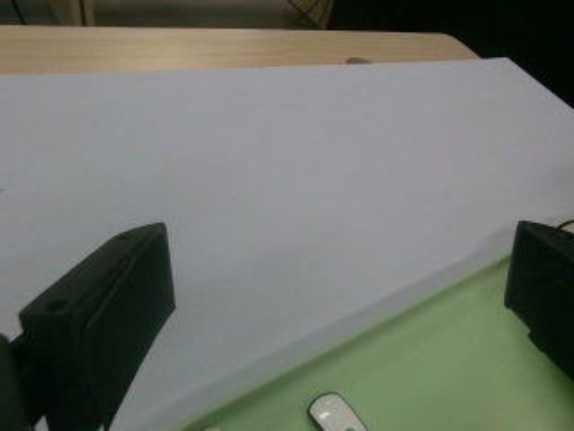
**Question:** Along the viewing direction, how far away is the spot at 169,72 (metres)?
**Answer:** ~0.30 m

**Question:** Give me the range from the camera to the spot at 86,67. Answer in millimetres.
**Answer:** ~310 mm

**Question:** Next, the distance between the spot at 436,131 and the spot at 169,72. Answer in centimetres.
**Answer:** ~24 cm

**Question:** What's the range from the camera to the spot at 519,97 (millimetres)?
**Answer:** ~458 mm

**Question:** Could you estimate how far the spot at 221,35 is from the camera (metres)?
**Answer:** ~0.40 m

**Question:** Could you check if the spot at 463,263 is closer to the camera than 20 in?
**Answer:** yep

